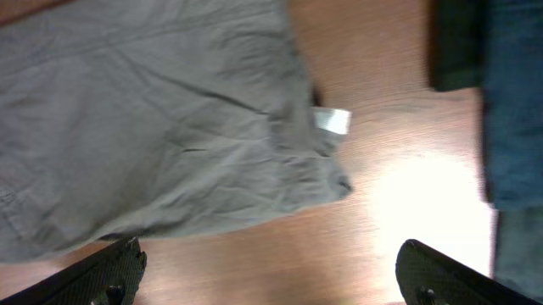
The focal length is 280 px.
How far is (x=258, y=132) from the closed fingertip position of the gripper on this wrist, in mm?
246

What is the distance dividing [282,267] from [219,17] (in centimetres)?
33.1

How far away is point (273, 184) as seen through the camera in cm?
35.2

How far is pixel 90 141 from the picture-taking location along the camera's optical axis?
0.341 metres

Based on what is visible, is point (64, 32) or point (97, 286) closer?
point (97, 286)

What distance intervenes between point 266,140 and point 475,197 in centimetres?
28.0

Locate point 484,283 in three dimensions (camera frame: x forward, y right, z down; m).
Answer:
(0.063, 0.050, 0.030)

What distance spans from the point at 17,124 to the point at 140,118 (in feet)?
0.510

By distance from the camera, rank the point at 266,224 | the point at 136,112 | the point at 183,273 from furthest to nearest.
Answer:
1. the point at 183,273
2. the point at 266,224
3. the point at 136,112

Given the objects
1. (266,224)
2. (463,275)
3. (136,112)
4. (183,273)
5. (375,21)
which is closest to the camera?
(463,275)

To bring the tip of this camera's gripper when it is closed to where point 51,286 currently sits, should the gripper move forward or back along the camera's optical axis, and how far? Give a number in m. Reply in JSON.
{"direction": "back", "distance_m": 0.035}

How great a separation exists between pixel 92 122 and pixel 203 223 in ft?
0.615

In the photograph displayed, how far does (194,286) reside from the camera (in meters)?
0.400

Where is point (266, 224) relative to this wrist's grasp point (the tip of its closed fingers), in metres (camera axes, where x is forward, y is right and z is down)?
(0.275, -0.003, 0.064)

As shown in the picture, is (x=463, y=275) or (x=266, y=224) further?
(x=266, y=224)

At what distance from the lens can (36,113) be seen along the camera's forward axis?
33.2cm

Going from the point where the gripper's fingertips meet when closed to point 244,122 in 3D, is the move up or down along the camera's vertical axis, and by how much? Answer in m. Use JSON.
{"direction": "up", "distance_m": 0.070}

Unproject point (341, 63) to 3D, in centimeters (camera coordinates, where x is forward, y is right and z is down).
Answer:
(31.0, 8.2, -9.9)

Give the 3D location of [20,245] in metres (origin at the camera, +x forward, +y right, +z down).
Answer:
(0.382, -0.347, 0.131)

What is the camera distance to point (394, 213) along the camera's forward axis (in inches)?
14.21

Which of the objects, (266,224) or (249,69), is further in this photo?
(266,224)

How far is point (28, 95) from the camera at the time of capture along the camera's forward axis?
0.327 meters

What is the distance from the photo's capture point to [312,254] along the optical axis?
38.1 cm

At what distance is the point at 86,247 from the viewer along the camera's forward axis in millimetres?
384

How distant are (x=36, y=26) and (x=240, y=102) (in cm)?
24.1

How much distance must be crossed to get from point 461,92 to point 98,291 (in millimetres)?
377

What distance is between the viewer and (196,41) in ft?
1.007
